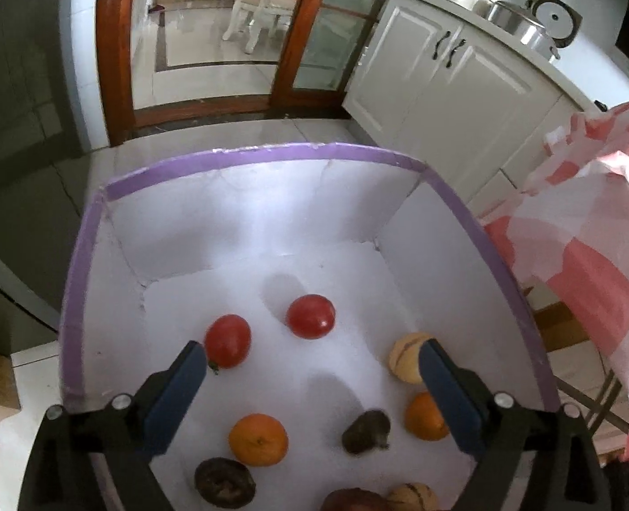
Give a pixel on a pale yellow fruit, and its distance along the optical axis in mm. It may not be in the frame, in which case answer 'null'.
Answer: 409,358, 208 mm
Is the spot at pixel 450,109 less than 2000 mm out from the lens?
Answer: Yep
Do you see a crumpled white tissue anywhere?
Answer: Nope
